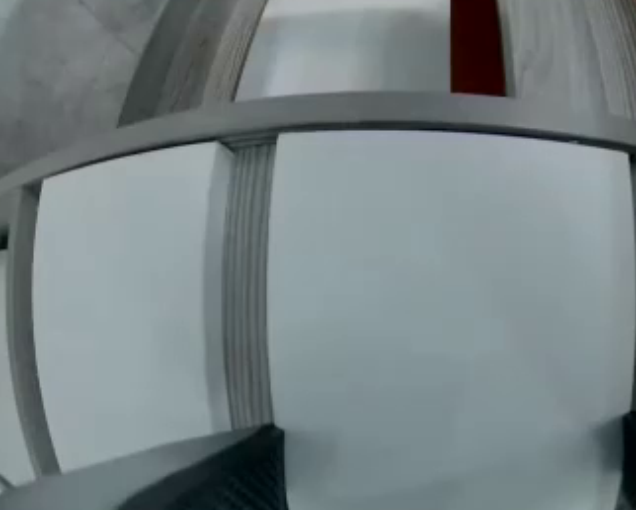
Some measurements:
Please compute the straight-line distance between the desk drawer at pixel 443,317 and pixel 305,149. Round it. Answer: Around 6 centimeters.
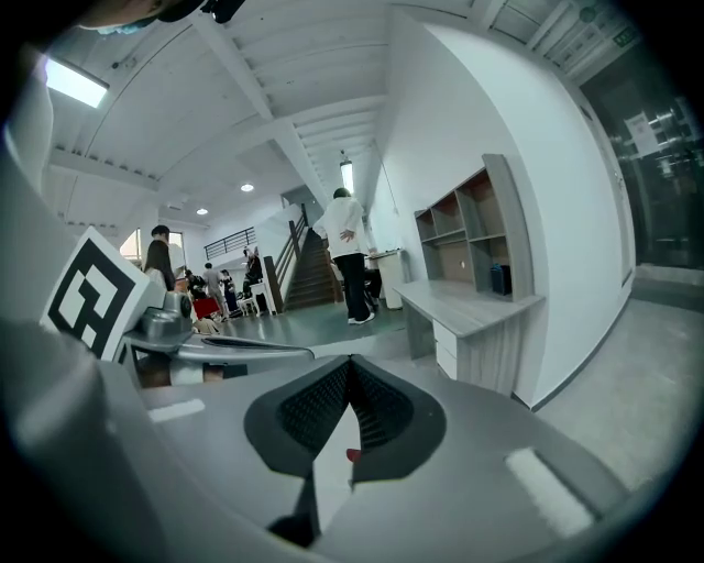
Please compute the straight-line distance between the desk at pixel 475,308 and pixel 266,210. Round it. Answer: Around 453 centimeters.
